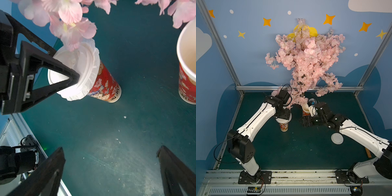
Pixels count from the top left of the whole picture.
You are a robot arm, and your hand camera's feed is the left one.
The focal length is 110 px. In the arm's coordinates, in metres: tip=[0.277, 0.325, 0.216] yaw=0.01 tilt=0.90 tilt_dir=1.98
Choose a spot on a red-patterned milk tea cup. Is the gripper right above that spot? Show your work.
Red-patterned milk tea cup: at (105, 82)
Spot straight below the gripper: (145, 144)
Error right in the image ≈ -0.052 m
Error up in the image ≈ 0.115 m
Image right, in the arm's axes = (cos(yaw), sin(yaw)) = (cos(0.01), sin(0.01)) = (1.000, 0.010)
Image up, in the arm's axes = (-sin(yaw), cos(yaw)) = (-0.010, 1.000)
Move = error right · image right + error up · image up = -0.052 · (1.000, 0.010) + 0.115 · (-0.010, 1.000) = (-0.053, 0.114) m
Goal = tip + move = (0.277, 0.325) + (-0.053, 0.114) = (0.224, 0.439) m
Distance to move = √((-0.053)² + 0.114²) = 0.126 m
Lined up (within 0.02 m)? 0.126 ≥ 0.02, so no
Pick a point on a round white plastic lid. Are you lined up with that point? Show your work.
Round white plastic lid: at (85, 64)
Spot straight below the gripper: (145, 144)
Error right in the image ≈ -0.049 m
Error up in the image ≈ 0.112 m
Image right, in the arm's axes = (cos(yaw), sin(yaw)) = (cos(0.01), sin(0.01)) = (1.000, 0.010)
Image up, in the arm's axes = (-sin(yaw), cos(yaw)) = (-0.010, 1.000)
Move = error right · image right + error up · image up = -0.049 · (1.000, 0.010) + 0.112 · (-0.010, 1.000) = (-0.050, 0.112) m
Goal = tip + move = (0.277, 0.325) + (-0.050, 0.112) = (0.227, 0.437) m
Distance to move = √((-0.050)² + 0.112²) = 0.123 m
Lined up (within 0.02 m)? 0.123 ≥ 0.02, so no
